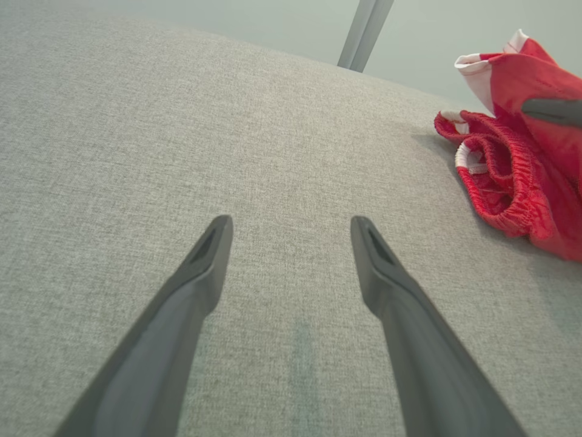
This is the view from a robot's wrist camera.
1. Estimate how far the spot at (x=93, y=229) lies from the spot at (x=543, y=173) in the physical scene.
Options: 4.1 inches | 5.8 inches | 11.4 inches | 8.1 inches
11.4 inches
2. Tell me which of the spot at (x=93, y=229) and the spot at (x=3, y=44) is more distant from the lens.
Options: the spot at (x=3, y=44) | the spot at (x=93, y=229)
the spot at (x=3, y=44)
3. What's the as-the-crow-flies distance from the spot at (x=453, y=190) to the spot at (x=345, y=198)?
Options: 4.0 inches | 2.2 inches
4.0 inches
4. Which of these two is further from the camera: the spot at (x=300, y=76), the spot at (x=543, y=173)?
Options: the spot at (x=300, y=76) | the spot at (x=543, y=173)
the spot at (x=300, y=76)
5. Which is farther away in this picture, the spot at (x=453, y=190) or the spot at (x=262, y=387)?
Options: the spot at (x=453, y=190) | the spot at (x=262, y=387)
the spot at (x=453, y=190)
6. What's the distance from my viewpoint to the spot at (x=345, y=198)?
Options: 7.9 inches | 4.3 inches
7.9 inches
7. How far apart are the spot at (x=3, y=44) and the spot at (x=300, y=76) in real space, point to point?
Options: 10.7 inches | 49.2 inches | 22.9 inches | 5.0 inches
10.7 inches
